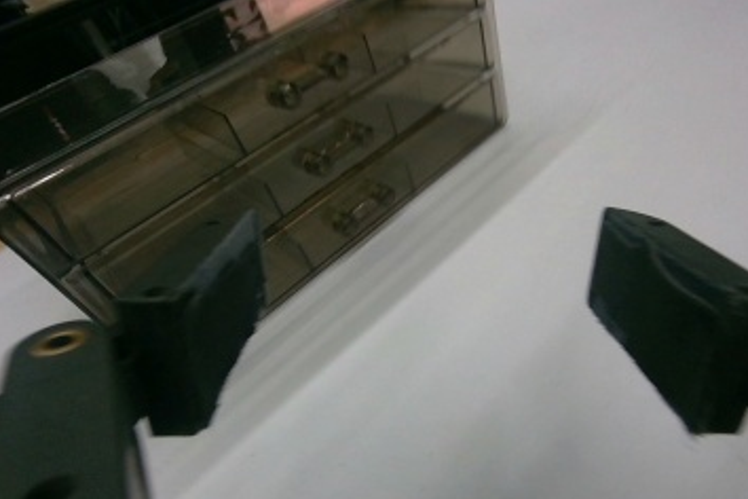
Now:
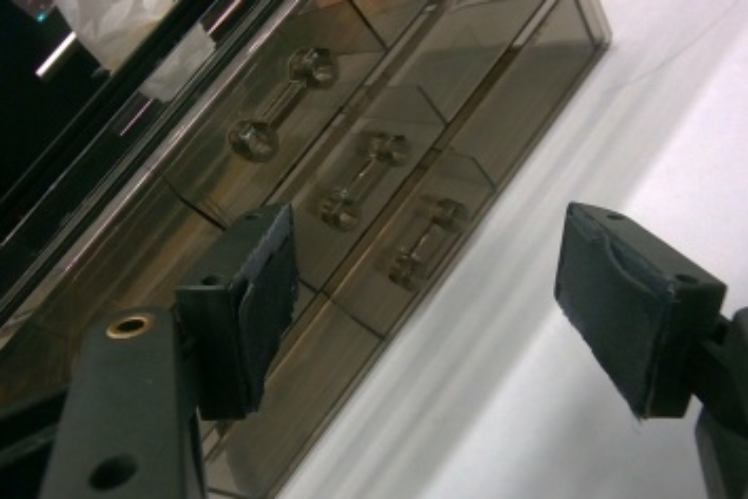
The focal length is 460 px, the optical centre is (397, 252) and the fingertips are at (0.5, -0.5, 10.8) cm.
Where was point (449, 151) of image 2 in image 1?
[393, 152]
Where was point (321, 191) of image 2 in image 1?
[308, 146]
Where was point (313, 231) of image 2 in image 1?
[291, 172]
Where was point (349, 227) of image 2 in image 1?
[322, 175]
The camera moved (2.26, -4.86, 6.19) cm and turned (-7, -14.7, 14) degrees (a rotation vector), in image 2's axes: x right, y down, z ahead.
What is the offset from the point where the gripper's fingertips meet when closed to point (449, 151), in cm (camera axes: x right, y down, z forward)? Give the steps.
Match in image 1: (393, 152)
Lens distortion: small
With the camera's turn undone = (393, 152) rotated by (7, 14.7, -14) degrees = (481, 78)
Shift in y = 78 - 151 = -73 px
Pixels from centre = 78 - 252 = -174 px
Depth = (focal length · move down - pixels from centre · move ahead) / shift = (460 · (-4.86) - (-174) · 6.19) / (-73) = (-2235.6 - (-1077.06)) / (-73) = -1158.54 / (-73) = 15.9 cm
Right of the camera = (x - centre x) · depth / focal length = (449 - 397) · 15.9 / 460 = 1.8 cm
Down from the camera = (y - centre y) · depth / focal length = (151 - 252) · 15.9 / 460 = -3.5 cm
From the fingertips = (right, down, depth) - fingertips = (1.8, -3.5, 15.9) - (0.5, -0.5, 10.8) = (1.3, -3.0, 5.1) cm
Between the fingers? no
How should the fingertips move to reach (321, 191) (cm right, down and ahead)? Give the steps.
Match in image 1: (308, 146)
Lens distortion: small
With the camera's turn undone = (308, 146) rotated by (7, 14.7, -14) degrees = (395, 99)
Shift in y = 99 - 191 = -92 px
Pixels from centre = 99 - 252 = -153 px
Depth = (focal length · move down - pixels from centre · move ahead) / shift = (460 · (-4.86) - (-153) · 6.19) / (-92) = (-2235.6 - (-947.07)) / (-92) = -1288.53 / (-92) = 14.0 cm
Right of the camera = (x - centre x) · depth / focal length = (321 - 397) · 14.0 / 460 = -2.3 cm
Down from the camera = (y - centre y) · depth / focal length = (191 - 252) · 14.0 / 460 = -1.9 cm
From the fingertips = (right, down, depth) - fingertips = (-2.3, -1.9, 14.0) - (0.5, -0.5, 10.8) = (-2.8, -1.4, 3.2) cm
Between the fingers? no
